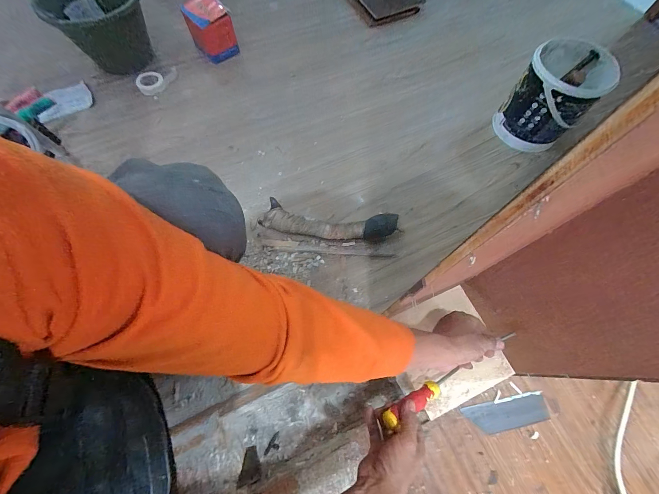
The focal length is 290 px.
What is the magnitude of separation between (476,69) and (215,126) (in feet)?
2.676

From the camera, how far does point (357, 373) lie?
1.114ft

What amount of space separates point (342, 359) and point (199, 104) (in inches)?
32.47

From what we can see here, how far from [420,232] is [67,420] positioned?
2.092 ft

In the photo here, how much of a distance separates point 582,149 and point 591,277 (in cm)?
30.4

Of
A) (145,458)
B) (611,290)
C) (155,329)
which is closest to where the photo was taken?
(155,329)

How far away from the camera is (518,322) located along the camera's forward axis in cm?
46.8

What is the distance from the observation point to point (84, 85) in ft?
2.603

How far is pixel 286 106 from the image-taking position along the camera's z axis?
81.5cm

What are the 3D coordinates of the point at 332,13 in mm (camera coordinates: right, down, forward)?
(11, -755, 934)

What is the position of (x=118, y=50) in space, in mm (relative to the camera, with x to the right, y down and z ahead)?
(-596, -554, 816)

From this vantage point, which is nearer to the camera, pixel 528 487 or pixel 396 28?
pixel 528 487

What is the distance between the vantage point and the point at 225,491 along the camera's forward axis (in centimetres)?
48.9

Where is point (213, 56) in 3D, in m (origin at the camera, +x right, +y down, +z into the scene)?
(-0.352, -0.575, 0.874)

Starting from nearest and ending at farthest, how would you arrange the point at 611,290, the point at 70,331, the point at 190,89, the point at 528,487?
the point at 70,331, the point at 611,290, the point at 528,487, the point at 190,89

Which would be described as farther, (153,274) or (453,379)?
(453,379)

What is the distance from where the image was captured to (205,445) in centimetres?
50.4

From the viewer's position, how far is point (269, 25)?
35.03 inches

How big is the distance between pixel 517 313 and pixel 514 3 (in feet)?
3.757

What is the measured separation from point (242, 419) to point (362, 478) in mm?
286

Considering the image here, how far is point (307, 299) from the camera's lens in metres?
0.301

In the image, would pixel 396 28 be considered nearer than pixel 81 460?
No

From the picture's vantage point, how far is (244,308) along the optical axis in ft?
0.788
